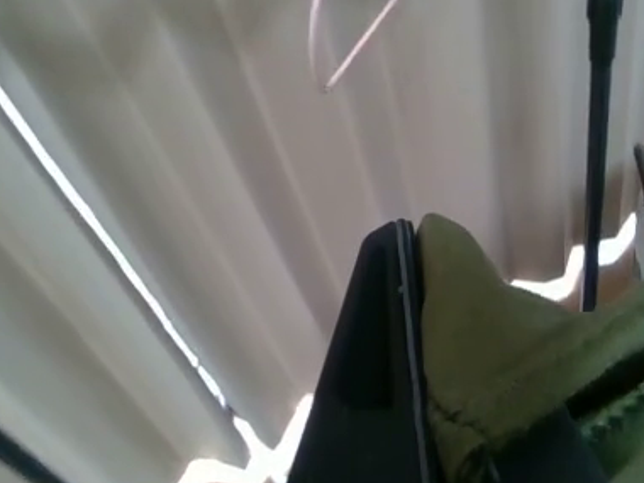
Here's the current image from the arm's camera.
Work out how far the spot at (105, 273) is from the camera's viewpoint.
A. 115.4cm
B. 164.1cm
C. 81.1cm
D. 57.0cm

C.

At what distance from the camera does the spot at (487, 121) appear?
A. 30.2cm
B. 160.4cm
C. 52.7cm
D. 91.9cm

D.

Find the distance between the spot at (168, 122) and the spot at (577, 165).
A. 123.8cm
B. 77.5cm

B.

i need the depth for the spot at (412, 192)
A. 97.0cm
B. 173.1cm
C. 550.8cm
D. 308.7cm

A.

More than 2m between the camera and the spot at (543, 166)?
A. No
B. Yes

A.

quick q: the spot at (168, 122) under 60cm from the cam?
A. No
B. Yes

A.

